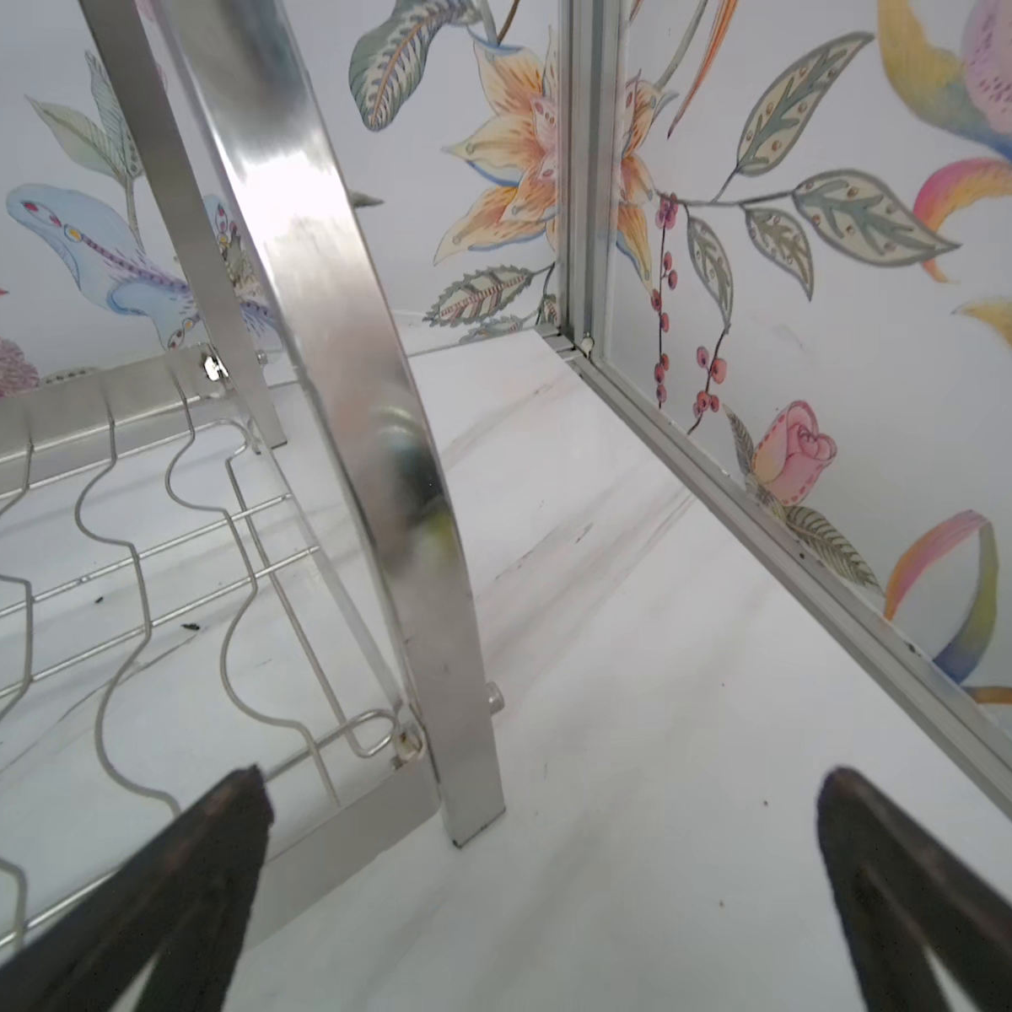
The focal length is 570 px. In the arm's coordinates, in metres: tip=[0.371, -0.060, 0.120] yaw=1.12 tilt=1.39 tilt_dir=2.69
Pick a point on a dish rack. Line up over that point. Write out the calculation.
Dish rack: at (104, 588)
Spot straight below the gripper: (542, 1000)
Error right in the image ≈ -0.211 m
Error up in the image ≈ 0.148 m
Image right, in the arm's axes = (cos(yaw), sin(yaw)) = (cos(1.12), sin(1.12)) = (0.436, 0.900)
Image up, in the arm's axes = (-sin(yaw), cos(yaw)) = (-0.900, 0.436)
Move = error right · image right + error up · image up = -0.211 · (0.436, 0.900) + 0.148 · (-0.900, 0.436) = (-0.225, -0.125) m
New position = tip + move = (0.371, -0.060) + (-0.225, -0.125) = (0.146, -0.185) m
Distance to move = √((-0.225)² + (-0.125)²) = 0.257 m
Lined up to begin with (within 0.02 m)? 0.257 ≥ 0.02, so no
